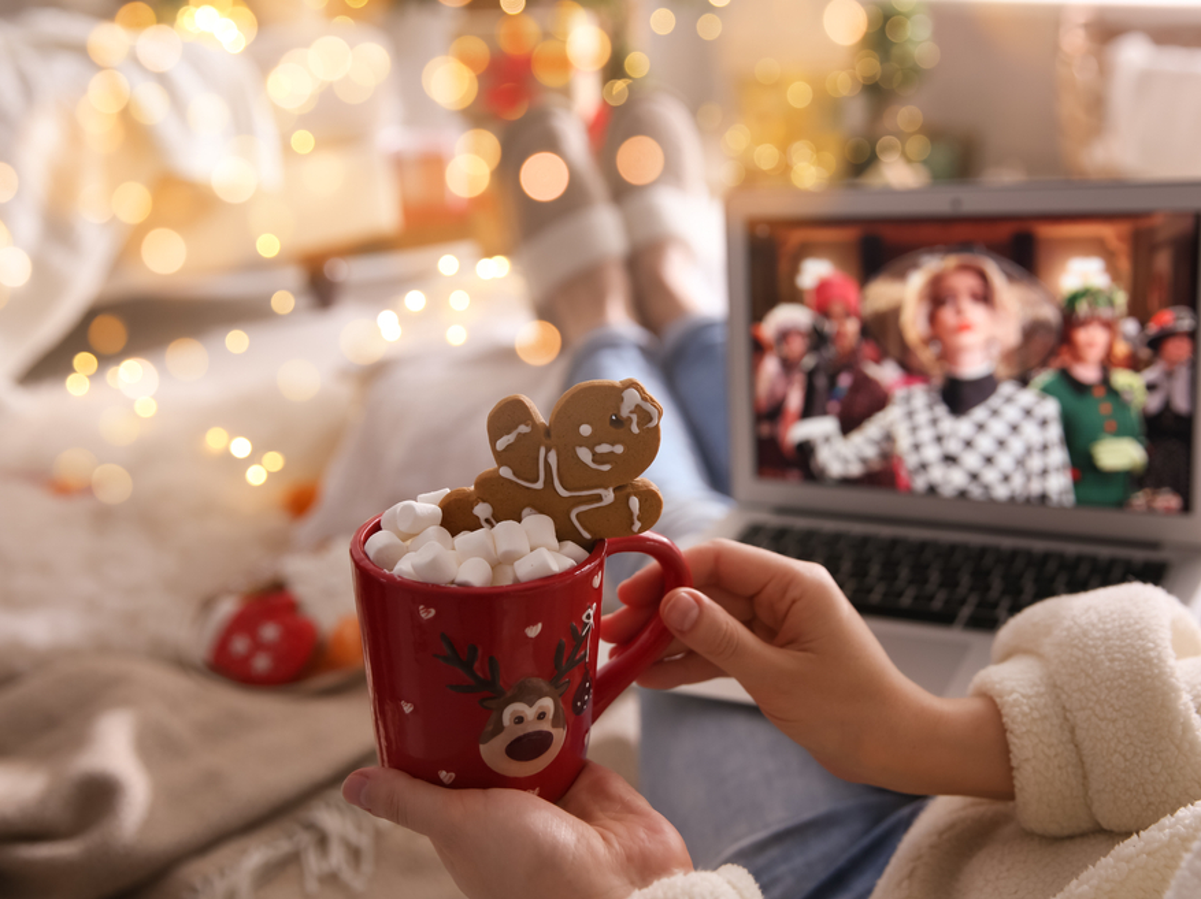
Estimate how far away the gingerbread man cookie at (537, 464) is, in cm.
38.6
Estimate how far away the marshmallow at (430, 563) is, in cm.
35.6
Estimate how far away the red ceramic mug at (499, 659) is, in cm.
37.3
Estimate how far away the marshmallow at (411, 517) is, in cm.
38.7
